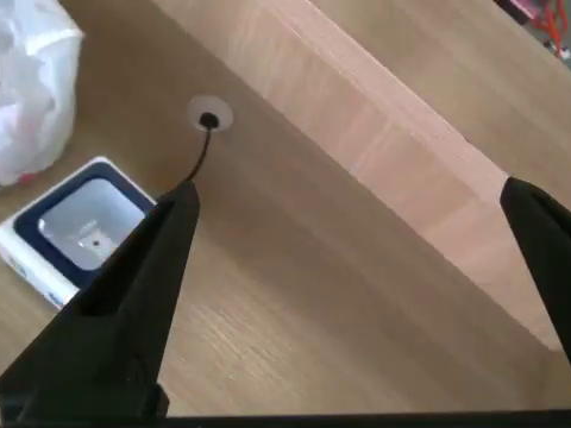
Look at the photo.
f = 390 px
Prompt: Depth to the spot at <213, 220>, please. Report lengths in m. Reply in plain English.
Response: From where the picture was taken, the spot at <213, 220> is about 0.456 m away.

Prompt: Depth to the spot at <0, 299>, please. Report lengths in m. Reply in plain English.
Response: From where the picture was taken, the spot at <0, 299> is about 0.349 m away.

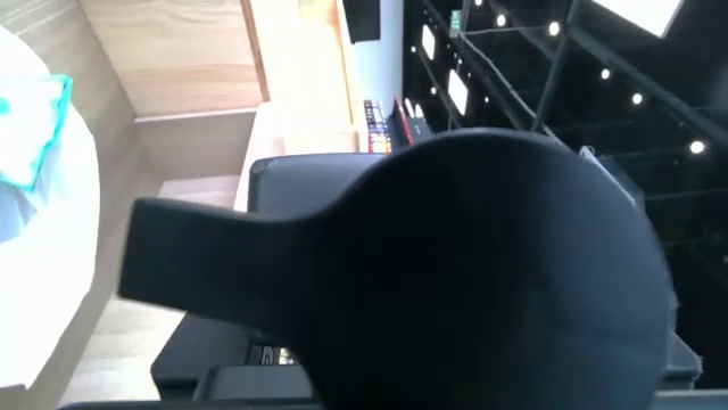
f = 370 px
Prompt: Depth to the spot at <126, 89>, please. Report lengths in m. Reply in plain English.
Response: From where the picture was taken, the spot at <126, 89> is about 0.623 m away.

Prompt: Depth to the spot at <90, 95>, please. Report lengths in m. Reply in plain English.
Response: From where the picture was taken, the spot at <90, 95> is about 0.577 m away.

